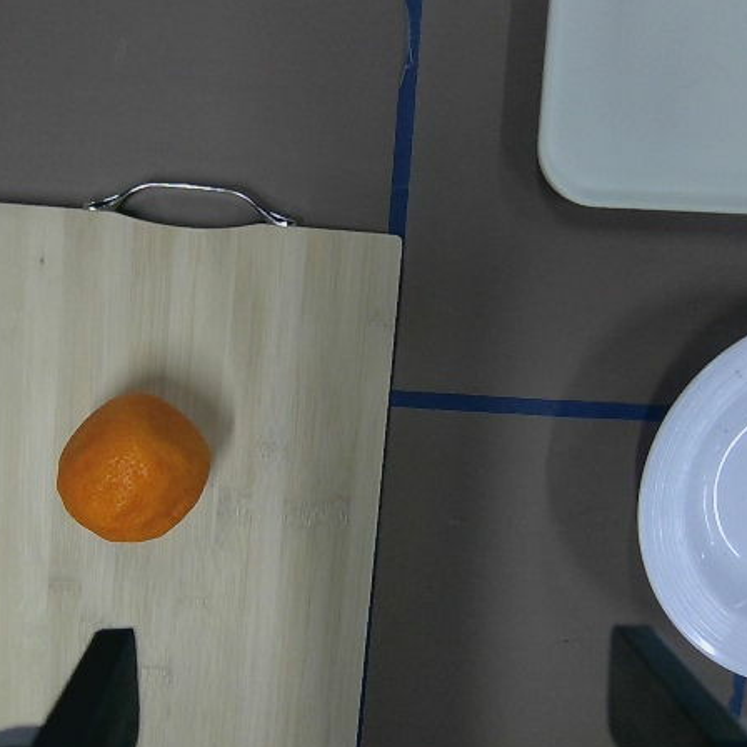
Operator: Determine the axial distance between the fingertips and the orange. [inches]
Robot: 8.6 inches along the approach axis.
Operator: is the orange left of the jaws
Reply YES or NO.
Robot: YES.
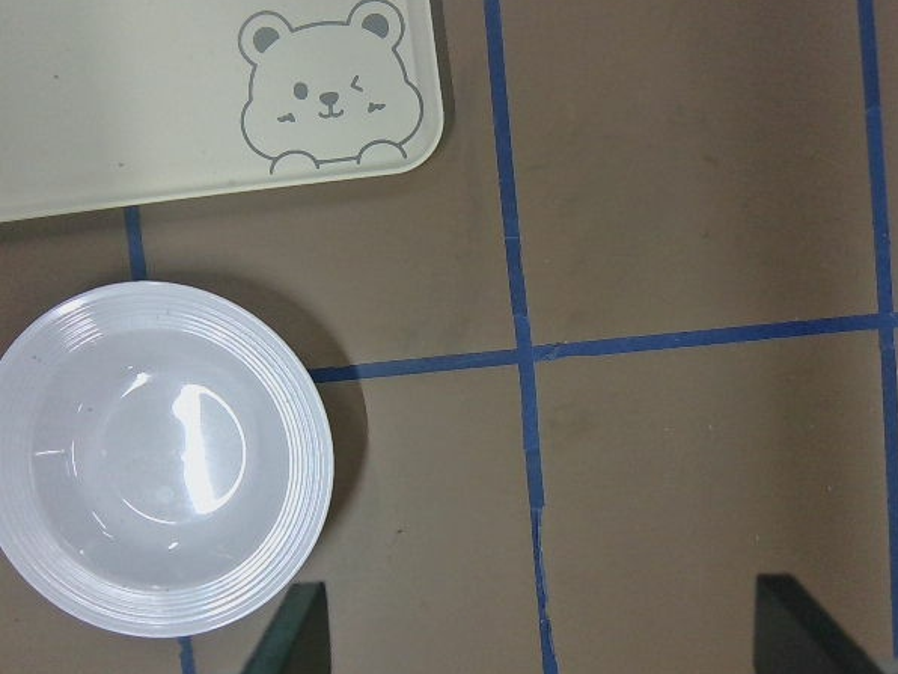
Operator: Determine the axial distance between the fingertips and the white round plate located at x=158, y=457. [inches]
Robot: 11.8 inches along the approach axis.
Operator: is the white round plate left of the jaws
Reply YES or NO.
Robot: YES.
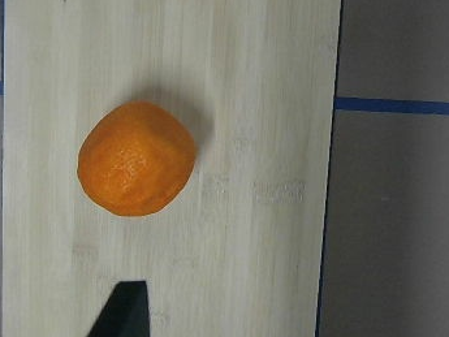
Operator: Determine the axial distance between the fingertips and the orange. [inches]
Robot: 8.8 inches along the approach axis.
Operator: is the orange left of the jaws
Reply YES or NO.
Robot: YES.
